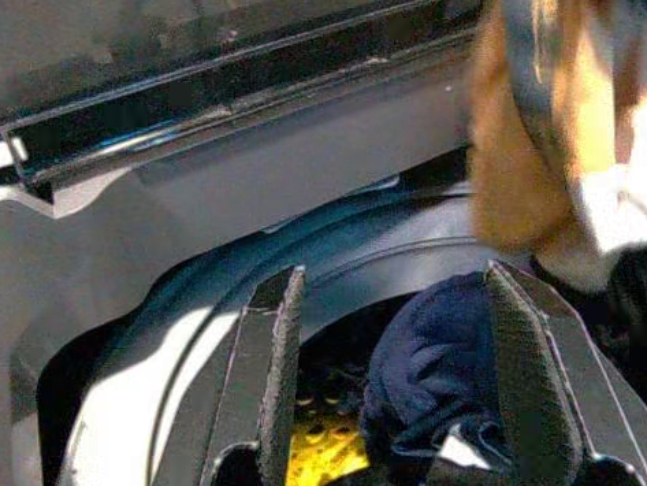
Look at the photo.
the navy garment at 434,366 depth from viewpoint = 416 millimetres
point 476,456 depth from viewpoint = 354 millimetres
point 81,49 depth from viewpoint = 276 millimetres
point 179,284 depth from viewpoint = 372 millimetres
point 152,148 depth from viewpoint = 289 millimetres
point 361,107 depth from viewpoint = 329 millimetres
